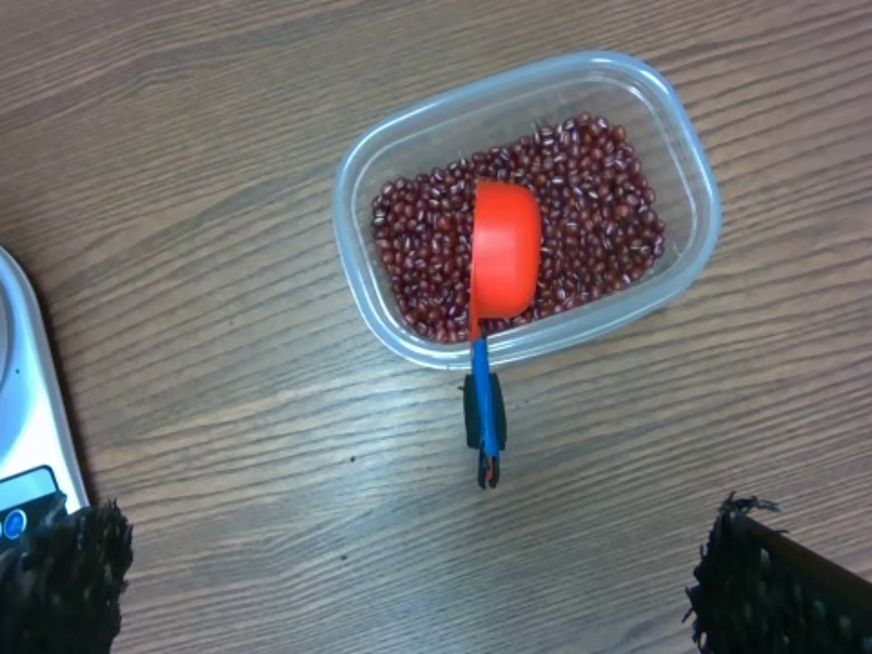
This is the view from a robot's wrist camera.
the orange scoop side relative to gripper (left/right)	Right
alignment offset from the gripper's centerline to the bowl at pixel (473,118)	Right by 1 inch, then up by 2 inches
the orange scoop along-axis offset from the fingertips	7 inches
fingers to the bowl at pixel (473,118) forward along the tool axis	8 inches
